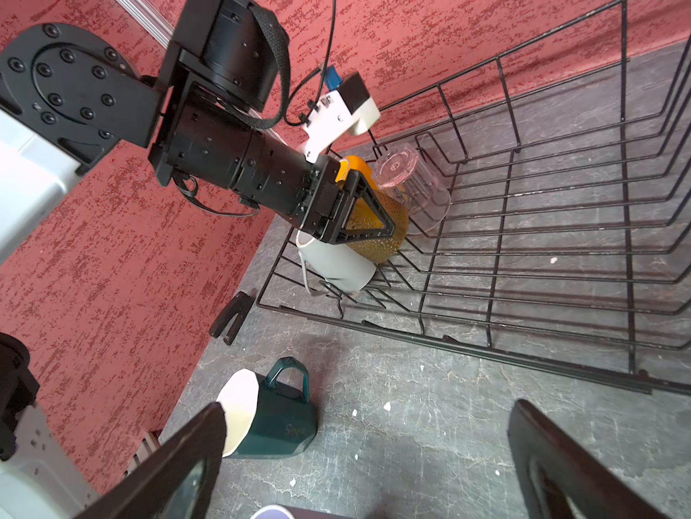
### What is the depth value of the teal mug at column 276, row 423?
33.7 cm

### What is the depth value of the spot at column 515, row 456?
9.6 cm

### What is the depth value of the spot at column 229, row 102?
22.4 cm

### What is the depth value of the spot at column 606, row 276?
26.3 cm

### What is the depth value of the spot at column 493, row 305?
32.0 cm

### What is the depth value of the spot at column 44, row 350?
56.6 cm

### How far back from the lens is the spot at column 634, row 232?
26.3 cm

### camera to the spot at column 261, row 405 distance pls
32.5 cm

